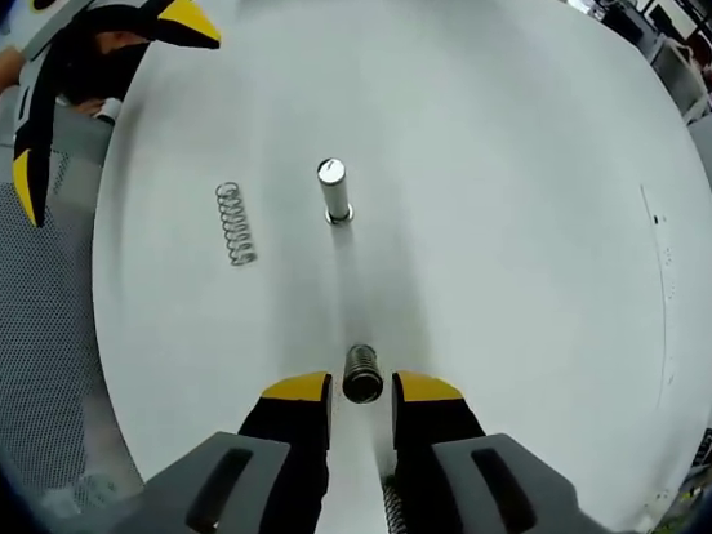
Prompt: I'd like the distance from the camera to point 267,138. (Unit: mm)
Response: 169 mm

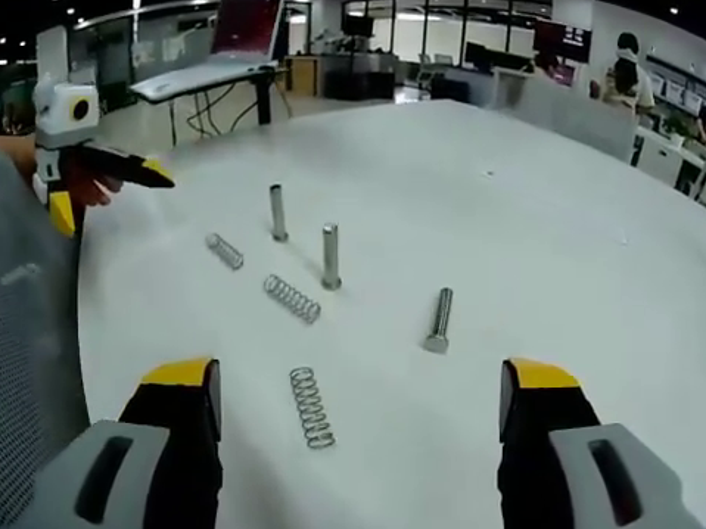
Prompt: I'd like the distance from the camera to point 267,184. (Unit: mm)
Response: 415 mm

